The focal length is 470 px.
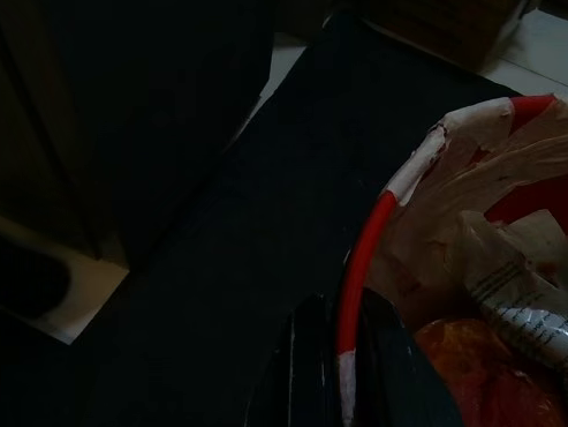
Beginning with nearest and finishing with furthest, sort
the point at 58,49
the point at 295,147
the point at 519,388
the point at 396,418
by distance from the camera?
the point at 396,418 < the point at 519,388 < the point at 58,49 < the point at 295,147

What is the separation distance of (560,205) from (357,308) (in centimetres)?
9.1

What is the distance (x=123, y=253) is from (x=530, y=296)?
2.097 ft

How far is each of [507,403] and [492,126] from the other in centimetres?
8.0

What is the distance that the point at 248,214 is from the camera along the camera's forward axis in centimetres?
84.7

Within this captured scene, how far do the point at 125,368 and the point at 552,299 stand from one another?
2.156ft

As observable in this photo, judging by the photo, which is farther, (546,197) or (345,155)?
(345,155)

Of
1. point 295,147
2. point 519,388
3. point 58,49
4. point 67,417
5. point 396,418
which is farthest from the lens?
point 295,147

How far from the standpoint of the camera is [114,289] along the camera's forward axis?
2.434 ft

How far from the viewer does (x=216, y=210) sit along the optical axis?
0.841 metres

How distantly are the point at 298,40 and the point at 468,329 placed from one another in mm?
1060

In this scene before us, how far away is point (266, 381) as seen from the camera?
0.077m

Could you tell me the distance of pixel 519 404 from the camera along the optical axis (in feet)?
0.420

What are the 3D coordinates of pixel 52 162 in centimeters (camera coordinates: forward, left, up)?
(54.7, 26.8, 5.9)

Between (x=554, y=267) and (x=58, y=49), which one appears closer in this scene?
(x=554, y=267)

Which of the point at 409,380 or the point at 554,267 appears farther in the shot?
the point at 554,267

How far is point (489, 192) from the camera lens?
0.412 feet

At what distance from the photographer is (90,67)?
449 millimetres

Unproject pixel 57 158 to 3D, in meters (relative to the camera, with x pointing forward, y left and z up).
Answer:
(0.539, 0.259, 0.062)

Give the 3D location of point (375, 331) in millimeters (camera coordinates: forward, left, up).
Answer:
(79, -16, -20)

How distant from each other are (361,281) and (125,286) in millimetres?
722

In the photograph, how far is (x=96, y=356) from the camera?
0.683m

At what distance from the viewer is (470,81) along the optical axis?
44.62 inches
